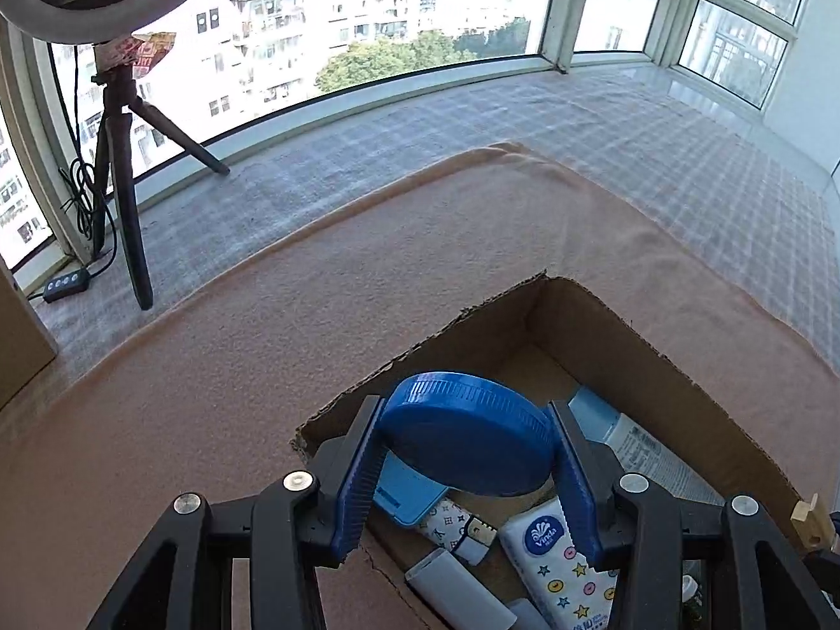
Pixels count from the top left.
Q: What should the robot do to move the blue round lid at pixel (469, 433) to where the box at pixel (543, 338) is? Give the distances along the camera's left/right, up/down and forward/back.
A: Right: 2.0 inches; up: 0.3 inches; forward: 6.3 inches.
Q: Looking at this image, is the blue round lid too wide for a gripper whose fingers open to 2.8 inches? Reply YES or NO.
A: NO.
